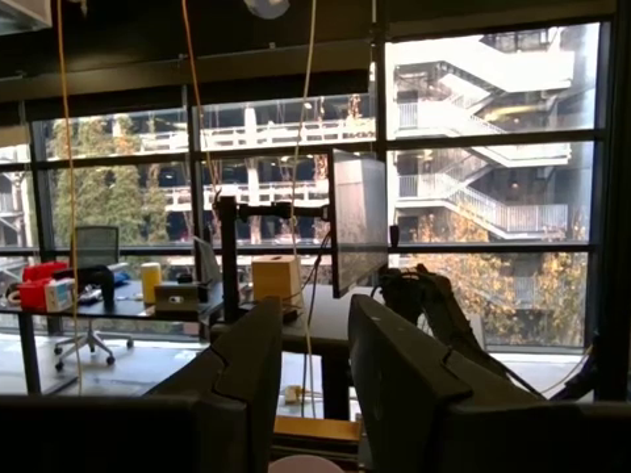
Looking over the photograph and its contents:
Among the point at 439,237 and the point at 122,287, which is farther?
the point at 439,237

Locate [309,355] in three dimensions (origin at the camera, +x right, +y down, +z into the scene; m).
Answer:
(-0.019, 0.337, 1.203)

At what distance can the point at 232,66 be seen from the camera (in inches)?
132.11

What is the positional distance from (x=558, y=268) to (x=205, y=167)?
2.908m

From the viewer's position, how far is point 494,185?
11.121ft

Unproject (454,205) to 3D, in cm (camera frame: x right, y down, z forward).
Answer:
(107.9, -24.2, 344.1)

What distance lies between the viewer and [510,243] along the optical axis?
11.239 ft

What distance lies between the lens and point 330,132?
346.9cm

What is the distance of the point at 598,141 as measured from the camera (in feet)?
10.697

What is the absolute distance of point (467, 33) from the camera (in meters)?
3.192

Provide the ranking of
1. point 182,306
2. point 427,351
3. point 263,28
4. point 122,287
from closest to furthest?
1. point 427,351
2. point 182,306
3. point 122,287
4. point 263,28

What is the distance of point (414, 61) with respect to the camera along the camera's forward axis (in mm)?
3322

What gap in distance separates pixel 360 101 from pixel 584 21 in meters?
1.574

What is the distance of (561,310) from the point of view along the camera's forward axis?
11.304 ft

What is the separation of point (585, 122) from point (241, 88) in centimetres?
259.3

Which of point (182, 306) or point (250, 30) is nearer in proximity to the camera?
point (182, 306)

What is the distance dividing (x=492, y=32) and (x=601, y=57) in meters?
0.770

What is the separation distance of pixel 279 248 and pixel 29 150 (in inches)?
102.47

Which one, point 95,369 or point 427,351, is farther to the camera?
point 95,369

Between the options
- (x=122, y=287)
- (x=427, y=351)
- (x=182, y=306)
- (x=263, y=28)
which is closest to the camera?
(x=427, y=351)

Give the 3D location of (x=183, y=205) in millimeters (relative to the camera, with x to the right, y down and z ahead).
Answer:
(-1142, -266, 3589)

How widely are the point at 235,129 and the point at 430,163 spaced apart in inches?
62.40

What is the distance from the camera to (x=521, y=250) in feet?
11.243
